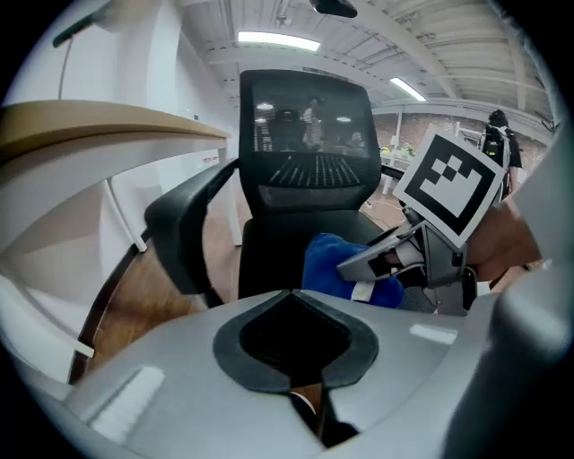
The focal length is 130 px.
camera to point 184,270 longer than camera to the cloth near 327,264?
No
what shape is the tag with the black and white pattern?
flat square
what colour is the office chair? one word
black
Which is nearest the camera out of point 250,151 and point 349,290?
That's point 349,290.
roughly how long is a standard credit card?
about 8.6 cm
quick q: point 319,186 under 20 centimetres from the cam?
No
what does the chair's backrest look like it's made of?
mesh in a plastic frame
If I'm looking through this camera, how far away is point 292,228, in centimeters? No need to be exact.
It's 44 centimetres away.
